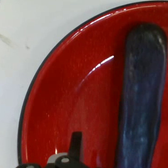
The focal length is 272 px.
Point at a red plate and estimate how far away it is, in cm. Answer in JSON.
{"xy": [69, 109], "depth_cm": 25.7}
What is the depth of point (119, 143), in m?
0.223
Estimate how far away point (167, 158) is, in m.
0.243
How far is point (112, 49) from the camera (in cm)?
26.9
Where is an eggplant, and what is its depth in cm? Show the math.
Pixel: (143, 95)
Opposite edges: (120, 101), (161, 105)
Span in pixels = √((161 - 120)² + (105 - 101)²) = 41 px
Actual span ≈ 3.4 cm
Depth = focal length · actual span / span in pixels = 272 · 3.4 / 41 = 22.6 cm
